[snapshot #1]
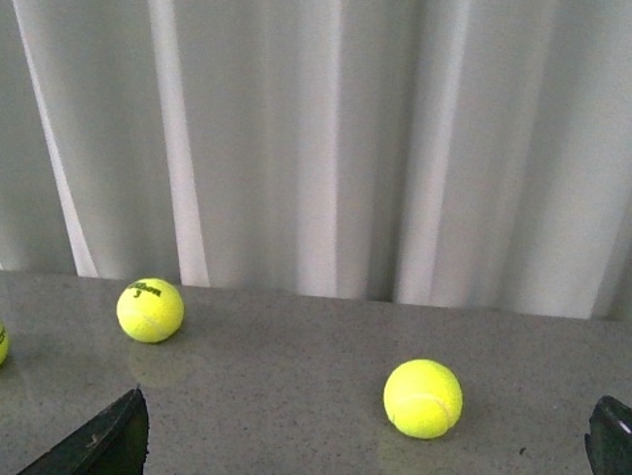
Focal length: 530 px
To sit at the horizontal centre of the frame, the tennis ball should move left.
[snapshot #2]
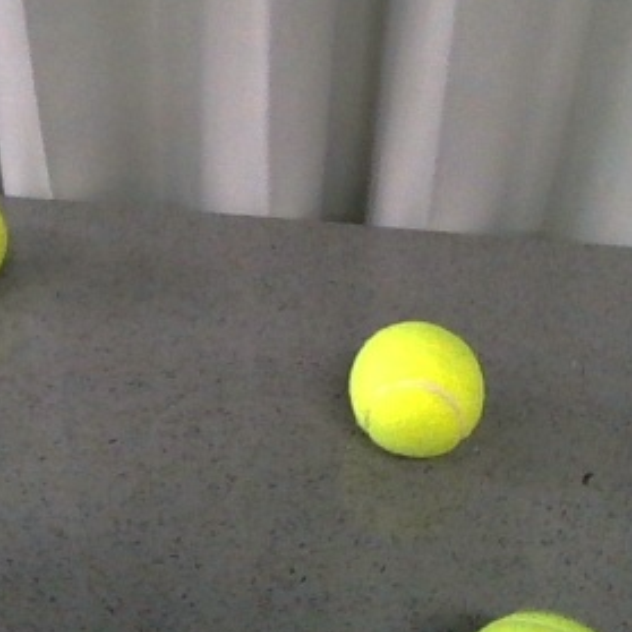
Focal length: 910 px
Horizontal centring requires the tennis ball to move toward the left.
